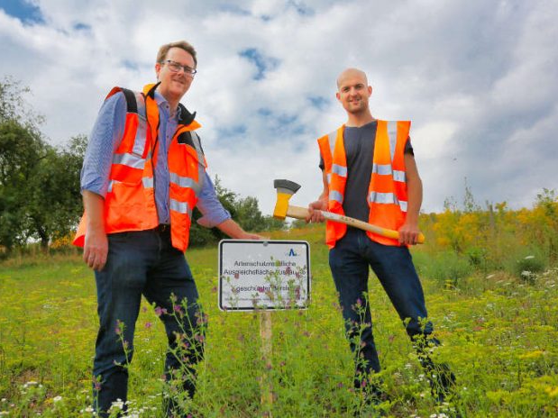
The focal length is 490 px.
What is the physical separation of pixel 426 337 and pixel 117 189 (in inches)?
79.6

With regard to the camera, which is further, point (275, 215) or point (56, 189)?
point (56, 189)

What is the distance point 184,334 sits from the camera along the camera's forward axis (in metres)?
2.53

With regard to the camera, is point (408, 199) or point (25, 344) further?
point (25, 344)

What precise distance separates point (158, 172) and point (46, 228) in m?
27.0

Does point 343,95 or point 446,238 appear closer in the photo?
point 343,95

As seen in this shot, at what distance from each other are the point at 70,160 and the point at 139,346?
25.5m

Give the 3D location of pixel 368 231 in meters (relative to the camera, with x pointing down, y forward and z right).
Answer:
(0.15, 3.31, 0.60)

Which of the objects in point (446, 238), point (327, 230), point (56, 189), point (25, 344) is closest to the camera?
point (327, 230)

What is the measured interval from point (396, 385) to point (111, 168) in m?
2.67

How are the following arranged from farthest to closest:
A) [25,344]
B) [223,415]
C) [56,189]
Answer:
1. [56,189]
2. [25,344]
3. [223,415]

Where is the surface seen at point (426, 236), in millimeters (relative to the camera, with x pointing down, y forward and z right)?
(735, 13169, 3953)

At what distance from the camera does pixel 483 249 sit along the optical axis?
34.3 ft

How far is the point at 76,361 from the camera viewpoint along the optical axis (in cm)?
472

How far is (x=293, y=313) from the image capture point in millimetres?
2896

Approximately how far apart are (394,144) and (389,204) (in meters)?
0.42

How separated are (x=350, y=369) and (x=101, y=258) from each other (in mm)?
1673

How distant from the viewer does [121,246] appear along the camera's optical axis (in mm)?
2791

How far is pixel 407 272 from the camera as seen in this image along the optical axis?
10.6ft

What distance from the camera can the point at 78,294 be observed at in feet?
31.5

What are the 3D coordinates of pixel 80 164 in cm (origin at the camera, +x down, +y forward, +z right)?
(-257, 2848, -1143)

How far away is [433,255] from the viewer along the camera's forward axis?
39.6 ft

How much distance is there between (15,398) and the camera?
13.3ft
